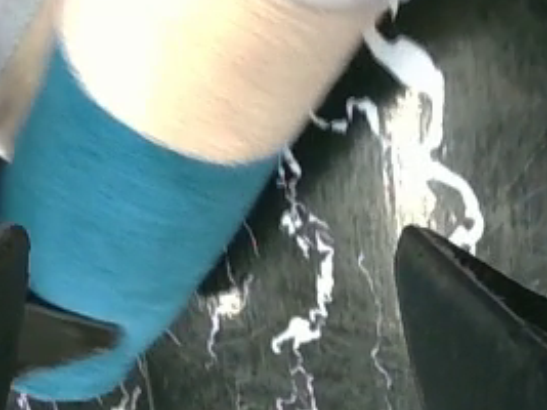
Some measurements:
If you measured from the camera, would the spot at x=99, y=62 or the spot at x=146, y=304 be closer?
The spot at x=99, y=62.
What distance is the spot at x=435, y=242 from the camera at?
0.136m.
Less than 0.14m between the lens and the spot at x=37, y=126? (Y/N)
N.
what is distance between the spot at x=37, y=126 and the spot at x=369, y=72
0.100m.
